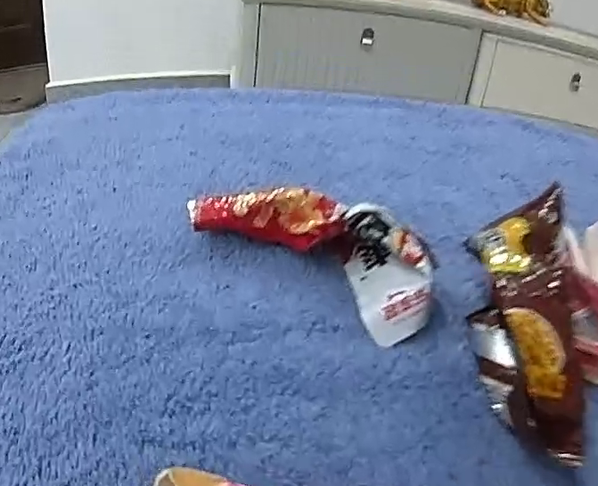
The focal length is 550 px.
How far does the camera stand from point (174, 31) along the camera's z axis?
1.58 meters

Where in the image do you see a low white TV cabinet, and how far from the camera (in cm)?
[495,47], 140.6 cm

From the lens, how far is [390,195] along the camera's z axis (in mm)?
287

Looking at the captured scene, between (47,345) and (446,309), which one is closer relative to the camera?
(47,345)

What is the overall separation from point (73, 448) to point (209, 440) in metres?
0.04

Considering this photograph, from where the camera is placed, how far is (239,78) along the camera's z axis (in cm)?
140.5

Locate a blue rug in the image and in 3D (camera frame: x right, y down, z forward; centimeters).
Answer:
(49, 325), at (-9.6, 2.8, 19.4)

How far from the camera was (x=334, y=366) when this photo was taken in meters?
0.19

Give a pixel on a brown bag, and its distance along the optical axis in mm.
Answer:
(531, 332), 154 mm

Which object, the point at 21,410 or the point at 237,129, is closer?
the point at 21,410

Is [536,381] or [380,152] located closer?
[536,381]

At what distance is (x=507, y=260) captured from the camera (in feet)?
0.57

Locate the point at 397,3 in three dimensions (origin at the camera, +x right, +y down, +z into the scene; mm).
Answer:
(251, -651, 1348)

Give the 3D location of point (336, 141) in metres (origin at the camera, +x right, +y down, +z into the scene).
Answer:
(0.023, -0.064, 0.338)

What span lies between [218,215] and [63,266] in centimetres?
7.1

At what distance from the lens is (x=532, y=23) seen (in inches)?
57.63

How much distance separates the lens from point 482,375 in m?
0.18

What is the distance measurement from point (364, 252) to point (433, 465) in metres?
0.10

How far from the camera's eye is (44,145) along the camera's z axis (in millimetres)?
325

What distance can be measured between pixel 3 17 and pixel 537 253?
8.001 ft
